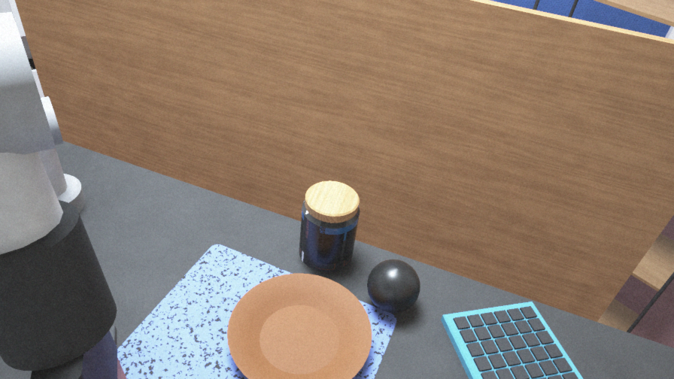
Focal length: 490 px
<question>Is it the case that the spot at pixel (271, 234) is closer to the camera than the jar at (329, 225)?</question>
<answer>No.</answer>
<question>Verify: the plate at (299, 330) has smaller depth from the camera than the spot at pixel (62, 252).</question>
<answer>No.</answer>
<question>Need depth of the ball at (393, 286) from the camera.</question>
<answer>About 58.8 cm from the camera.</answer>
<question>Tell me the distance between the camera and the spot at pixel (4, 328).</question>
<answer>The camera is 24.4 cm from the spot at pixel (4, 328).</answer>
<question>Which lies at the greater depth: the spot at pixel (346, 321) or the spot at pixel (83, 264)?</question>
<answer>That's the spot at pixel (346, 321).</answer>
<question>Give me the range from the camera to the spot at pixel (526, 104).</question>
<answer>About 81.7 cm from the camera.</answer>
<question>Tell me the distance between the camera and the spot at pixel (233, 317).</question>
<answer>The depth is 57.4 cm.</answer>
